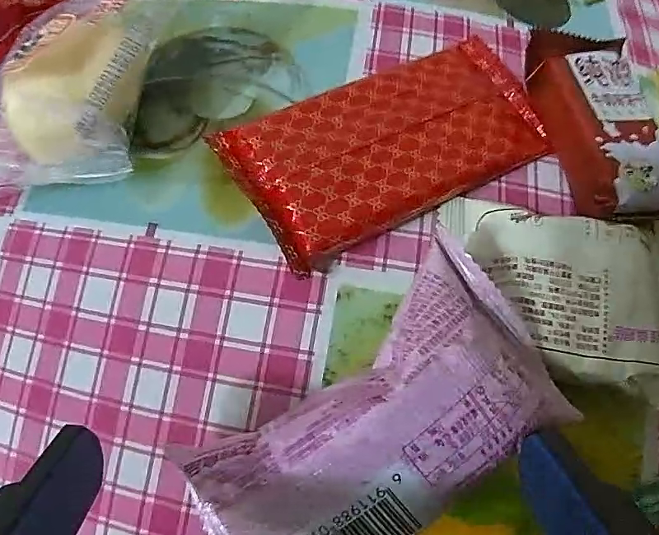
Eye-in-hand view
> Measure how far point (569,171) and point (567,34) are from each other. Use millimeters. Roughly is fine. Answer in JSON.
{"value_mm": 54}
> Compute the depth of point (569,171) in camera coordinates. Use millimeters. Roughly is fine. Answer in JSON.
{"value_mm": 164}
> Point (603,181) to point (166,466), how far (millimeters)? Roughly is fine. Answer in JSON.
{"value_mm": 163}
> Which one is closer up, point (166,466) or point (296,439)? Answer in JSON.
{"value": "point (296,439)"}
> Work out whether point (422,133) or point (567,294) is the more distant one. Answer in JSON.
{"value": "point (422,133)"}
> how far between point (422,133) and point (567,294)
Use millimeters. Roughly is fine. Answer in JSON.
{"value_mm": 71}
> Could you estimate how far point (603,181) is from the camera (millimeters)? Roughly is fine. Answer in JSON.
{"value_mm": 146}
